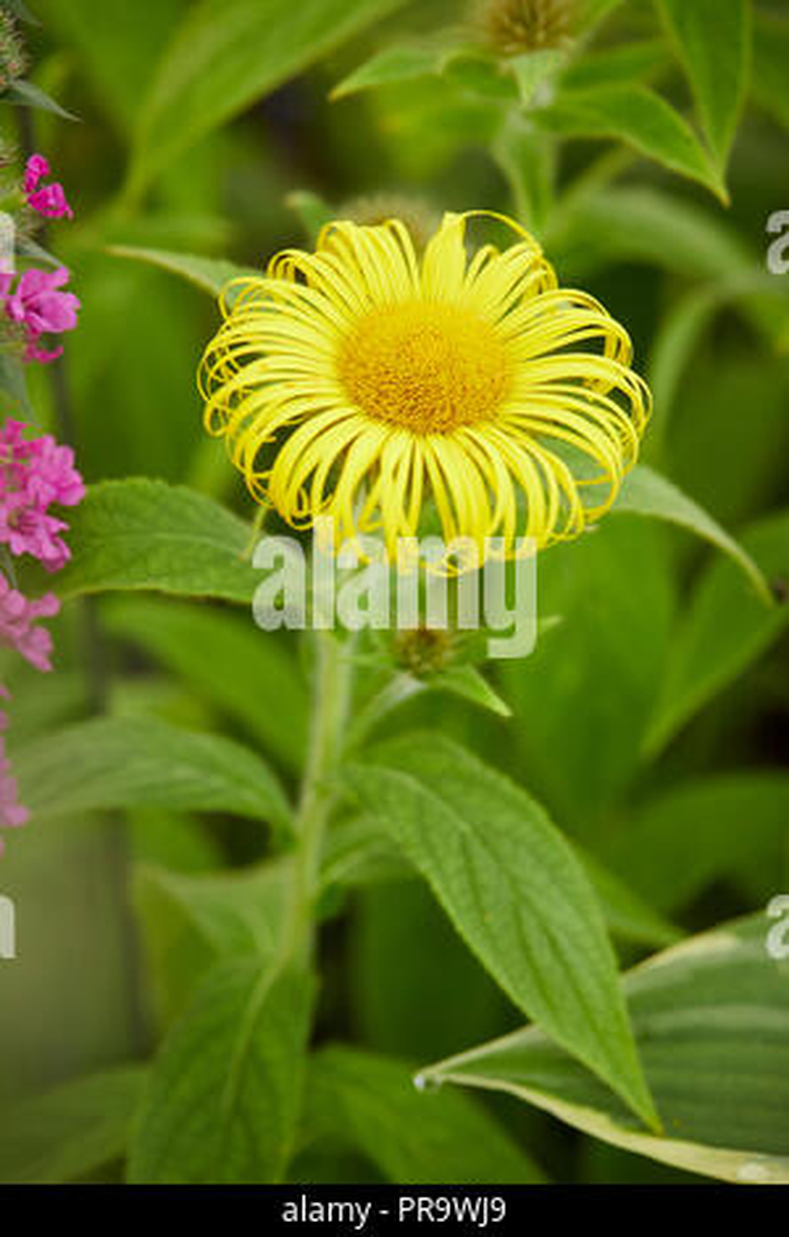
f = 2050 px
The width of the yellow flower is six centimetres.
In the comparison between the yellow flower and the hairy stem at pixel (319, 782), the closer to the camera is the yellow flower.
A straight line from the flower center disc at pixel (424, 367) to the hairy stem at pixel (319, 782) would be nine centimetres long.
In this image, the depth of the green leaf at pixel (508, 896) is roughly thirty-two centimetres.
